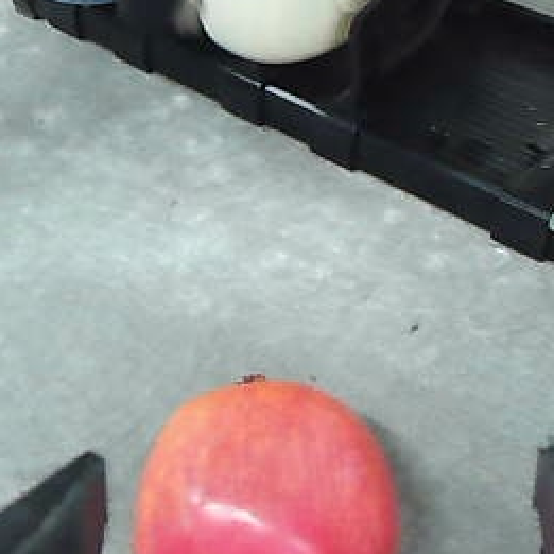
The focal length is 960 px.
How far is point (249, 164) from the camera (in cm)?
42.3
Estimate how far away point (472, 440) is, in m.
0.330
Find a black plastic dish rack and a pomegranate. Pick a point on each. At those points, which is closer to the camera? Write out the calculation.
Black plastic dish rack: pixel (476, 100), depth ≈ 42.6 cm
Pomegranate: pixel (268, 499), depth ≈ 24.8 cm
Compare the depths: 24.8 < 42.6
Closer: pomegranate
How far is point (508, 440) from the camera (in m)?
0.329
